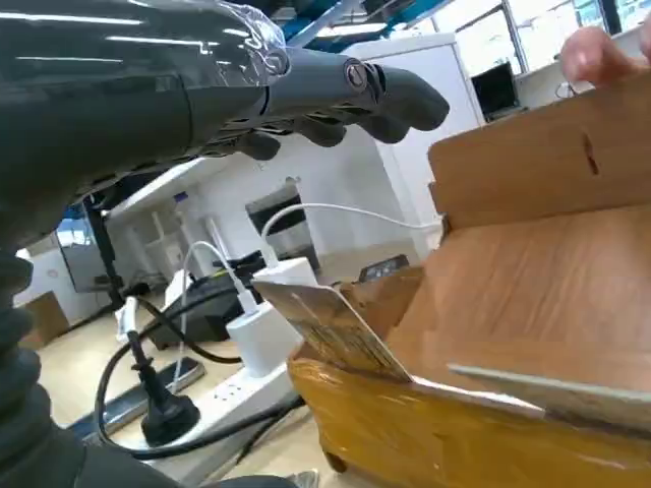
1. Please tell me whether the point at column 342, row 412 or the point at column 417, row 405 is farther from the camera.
I'd go with the point at column 342, row 412.
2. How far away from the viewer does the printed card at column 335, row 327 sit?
It's roughly 16.3 cm from the lens.
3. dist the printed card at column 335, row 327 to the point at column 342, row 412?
Roughly 5.5 cm in a straight line.
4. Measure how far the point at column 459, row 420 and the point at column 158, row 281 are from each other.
I'd say 121.7 cm.
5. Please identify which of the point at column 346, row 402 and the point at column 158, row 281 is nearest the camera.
Pretty sure it's the point at column 346, row 402.
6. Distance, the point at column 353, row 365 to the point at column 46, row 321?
Straight line: 118.4 cm.
